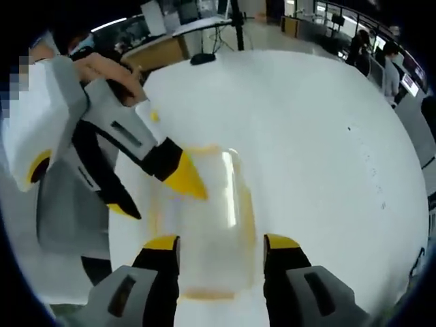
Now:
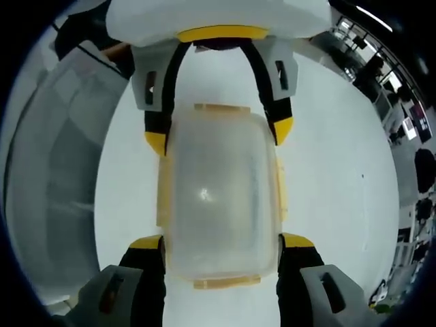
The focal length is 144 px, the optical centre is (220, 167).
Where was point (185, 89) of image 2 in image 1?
[168, 105]
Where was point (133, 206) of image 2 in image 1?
[135, 181]
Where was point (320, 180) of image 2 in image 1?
[285, 138]
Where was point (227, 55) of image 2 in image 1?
[198, 73]
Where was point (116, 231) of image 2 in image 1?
hidden
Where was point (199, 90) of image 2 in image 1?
[177, 103]
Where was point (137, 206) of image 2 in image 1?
[138, 181]
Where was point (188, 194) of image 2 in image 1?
hidden
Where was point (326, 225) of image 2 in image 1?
[305, 178]
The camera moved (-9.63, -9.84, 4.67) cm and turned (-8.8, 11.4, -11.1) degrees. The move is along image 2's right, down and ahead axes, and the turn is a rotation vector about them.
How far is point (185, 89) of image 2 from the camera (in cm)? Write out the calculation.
Same point in image 1: (168, 105)
Lens distortion: too large to triangulate
Estimated depth ≈ 23.4 cm
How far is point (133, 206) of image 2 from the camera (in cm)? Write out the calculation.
Same point in image 1: (135, 181)
Lens distortion: too large to triangulate
Estimated depth ≈ 16.8 cm
